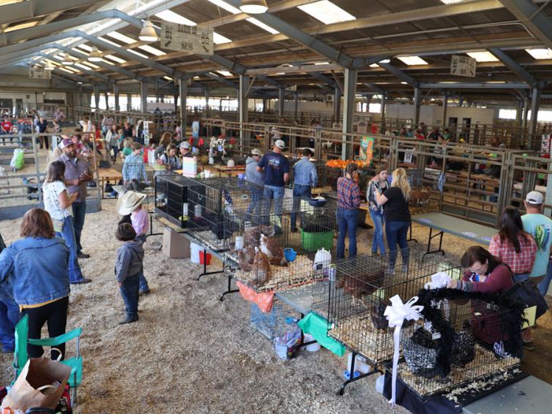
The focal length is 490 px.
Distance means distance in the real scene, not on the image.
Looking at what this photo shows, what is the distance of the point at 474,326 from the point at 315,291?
6.37ft

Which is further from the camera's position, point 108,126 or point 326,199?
point 108,126

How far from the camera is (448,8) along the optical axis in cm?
932

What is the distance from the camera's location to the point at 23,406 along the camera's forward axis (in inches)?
118

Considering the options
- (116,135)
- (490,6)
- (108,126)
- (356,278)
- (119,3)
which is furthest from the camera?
(108,126)

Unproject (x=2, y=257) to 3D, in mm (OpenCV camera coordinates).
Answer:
(-2152, 400, 3996)

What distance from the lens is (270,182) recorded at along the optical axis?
30.4ft

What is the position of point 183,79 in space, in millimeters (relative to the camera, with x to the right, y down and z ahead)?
(-4695, -6517, 25287)

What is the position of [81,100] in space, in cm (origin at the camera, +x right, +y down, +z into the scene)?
(-1831, -1010, 4738)

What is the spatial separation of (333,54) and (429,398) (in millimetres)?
11951

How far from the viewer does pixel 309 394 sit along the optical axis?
4.61 meters

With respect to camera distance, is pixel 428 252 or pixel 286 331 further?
pixel 428 252

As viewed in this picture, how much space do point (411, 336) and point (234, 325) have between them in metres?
3.00

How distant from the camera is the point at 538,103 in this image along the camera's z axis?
671 inches

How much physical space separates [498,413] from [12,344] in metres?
4.69

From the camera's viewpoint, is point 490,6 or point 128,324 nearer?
point 128,324

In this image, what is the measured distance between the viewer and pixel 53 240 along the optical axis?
415 cm

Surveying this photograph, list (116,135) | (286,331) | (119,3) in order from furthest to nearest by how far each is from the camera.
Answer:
(116,135)
(119,3)
(286,331)

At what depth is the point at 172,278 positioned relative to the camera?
7592mm

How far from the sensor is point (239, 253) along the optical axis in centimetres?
588

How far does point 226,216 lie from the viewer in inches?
260

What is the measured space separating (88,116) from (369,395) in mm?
32607

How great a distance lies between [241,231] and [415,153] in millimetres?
5376
